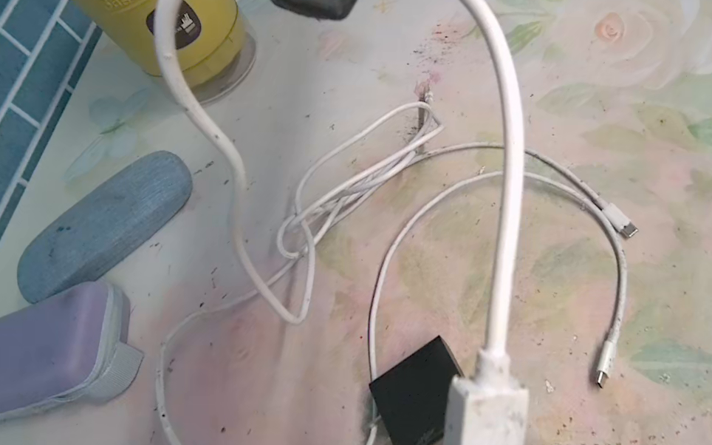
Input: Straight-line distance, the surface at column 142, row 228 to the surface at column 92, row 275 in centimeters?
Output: 5.2 centimetres.
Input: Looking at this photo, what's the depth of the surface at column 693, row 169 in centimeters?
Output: 29.2 centimetres.
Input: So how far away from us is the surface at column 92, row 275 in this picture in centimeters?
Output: 44.6 centimetres.
